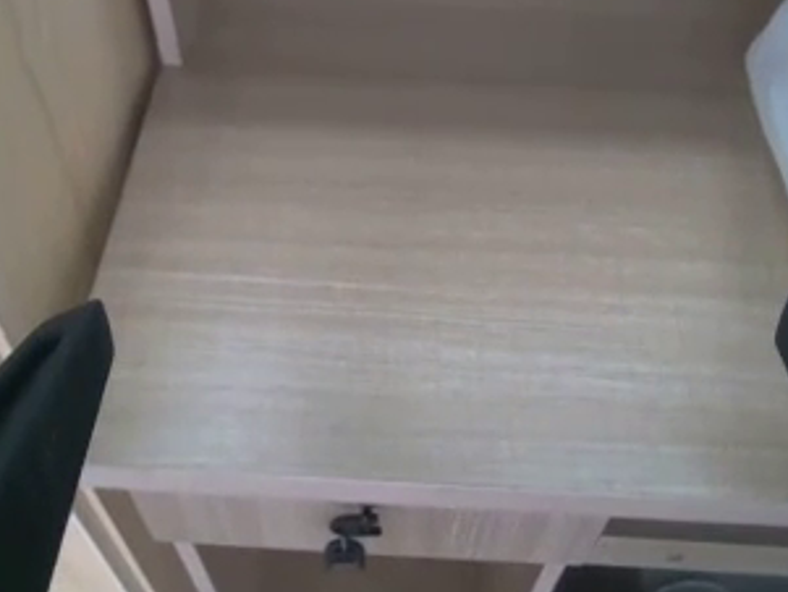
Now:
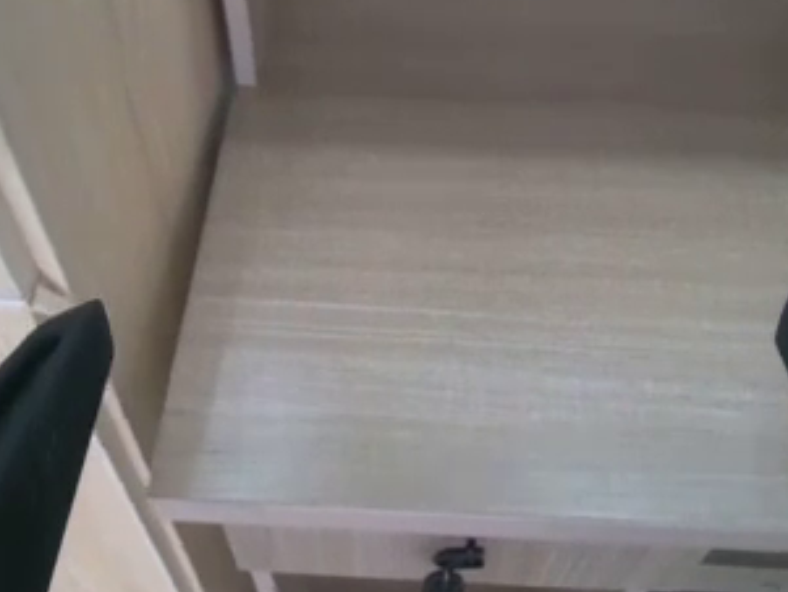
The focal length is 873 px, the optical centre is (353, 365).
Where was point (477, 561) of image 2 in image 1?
[373, 529]
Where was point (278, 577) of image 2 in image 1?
[201, 549]
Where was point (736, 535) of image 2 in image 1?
[621, 501]
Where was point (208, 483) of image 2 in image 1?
[116, 449]
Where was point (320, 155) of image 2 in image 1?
[240, 133]
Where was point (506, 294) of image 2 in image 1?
[412, 268]
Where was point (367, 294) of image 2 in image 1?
[275, 267]
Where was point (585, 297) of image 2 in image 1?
[489, 271]
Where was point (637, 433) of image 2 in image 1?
[529, 402]
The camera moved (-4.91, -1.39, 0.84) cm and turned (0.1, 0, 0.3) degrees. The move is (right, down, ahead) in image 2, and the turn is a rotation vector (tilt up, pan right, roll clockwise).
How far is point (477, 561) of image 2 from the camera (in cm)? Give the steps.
In image 1: (373, 529)
Lens distortion: small
Without the rotation = (373, 529) rotated by (-0.1, 0, -0.3) degrees = (374, 530)
Disparity in x = 374 - 477 = -103 px
Pixels from centre = 374 - 353 = 21 px
Depth = (focal length × move right - pixels from centre × move ahead) / disparity = (873 × (-4.91) - 21 × 0.84) / (-103) = (-4286.43 - 17.64) / (-103) = -4304.07 / (-103) = 41.8 cm
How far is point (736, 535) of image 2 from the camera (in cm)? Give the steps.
In image 1: (621, 501)
Lens distortion: small
Without the rotation = (621, 501) rotated by (-0.1, 0, -0.3) degrees = (622, 501)
Disparity in x = 622 - 736 = -114 px
Pixels from centre = 622 - 353 = 269 px
Depth = (focal length × move right - pixels from centre × move ahead) / disparity = (873 × (-4.91) - 269 × 0.84) / (-114) = (-4286.43 - 225.96) / (-114) = -4512.39 / (-114) = 39.6 cm
